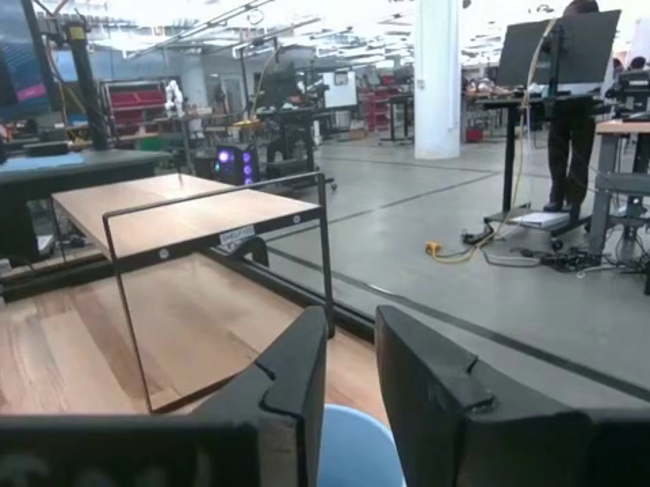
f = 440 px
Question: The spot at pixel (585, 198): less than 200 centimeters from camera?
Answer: No

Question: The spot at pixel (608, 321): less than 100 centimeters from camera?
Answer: No

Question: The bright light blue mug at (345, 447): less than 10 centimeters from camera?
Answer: No

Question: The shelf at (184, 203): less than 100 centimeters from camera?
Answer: Yes

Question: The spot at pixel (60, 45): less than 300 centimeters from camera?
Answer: Yes

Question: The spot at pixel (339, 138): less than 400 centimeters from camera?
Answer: No

